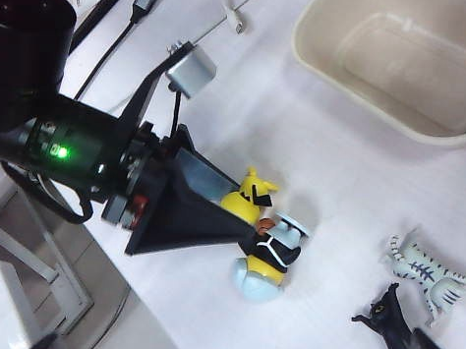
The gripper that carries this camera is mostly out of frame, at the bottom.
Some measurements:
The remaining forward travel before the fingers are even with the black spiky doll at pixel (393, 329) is 12.6 centimetres.
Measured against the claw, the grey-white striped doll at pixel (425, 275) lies right.
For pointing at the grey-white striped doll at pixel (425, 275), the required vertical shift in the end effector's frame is down.
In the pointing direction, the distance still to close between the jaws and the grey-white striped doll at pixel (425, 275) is 14.9 centimetres.
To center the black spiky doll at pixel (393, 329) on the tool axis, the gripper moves 7.8 centimetres to the right and 15.9 centimetres down.
